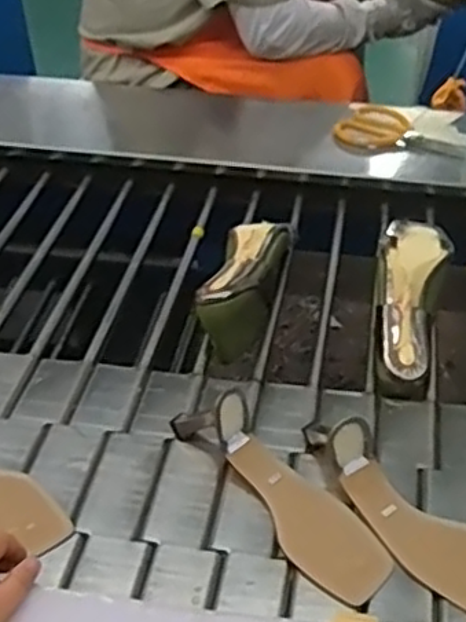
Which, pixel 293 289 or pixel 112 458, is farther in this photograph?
pixel 293 289

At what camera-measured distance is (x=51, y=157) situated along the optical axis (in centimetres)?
119.6

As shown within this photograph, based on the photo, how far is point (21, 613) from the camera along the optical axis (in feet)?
1.95

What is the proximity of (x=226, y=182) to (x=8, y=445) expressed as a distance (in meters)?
0.53

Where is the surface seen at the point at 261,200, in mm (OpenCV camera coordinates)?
(43, -155, 1129)

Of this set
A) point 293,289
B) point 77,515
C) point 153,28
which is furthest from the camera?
point 153,28

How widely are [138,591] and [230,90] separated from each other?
967 mm

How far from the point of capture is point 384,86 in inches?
64.75

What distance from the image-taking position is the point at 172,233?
3.531 ft

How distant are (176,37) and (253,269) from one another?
632 mm

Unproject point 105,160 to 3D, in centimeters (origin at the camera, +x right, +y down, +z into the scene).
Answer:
(-18.5, -21.7, 118.4)

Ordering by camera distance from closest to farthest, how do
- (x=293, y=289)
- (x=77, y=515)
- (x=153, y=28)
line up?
(x=77, y=515), (x=293, y=289), (x=153, y=28)

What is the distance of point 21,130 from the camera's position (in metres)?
1.27

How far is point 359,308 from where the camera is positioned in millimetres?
1196

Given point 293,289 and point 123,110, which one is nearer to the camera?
point 293,289

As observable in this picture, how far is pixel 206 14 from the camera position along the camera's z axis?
1.35 metres

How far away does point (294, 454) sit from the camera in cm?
76.3

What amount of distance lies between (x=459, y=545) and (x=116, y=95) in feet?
3.37

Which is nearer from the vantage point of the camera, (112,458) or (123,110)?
(112,458)

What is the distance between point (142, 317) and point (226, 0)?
58.9 cm

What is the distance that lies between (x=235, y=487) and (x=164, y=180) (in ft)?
1.84

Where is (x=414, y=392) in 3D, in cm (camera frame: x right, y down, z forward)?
(19.7, 8.9, 82.5)

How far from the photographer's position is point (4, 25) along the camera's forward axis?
197.0 centimetres
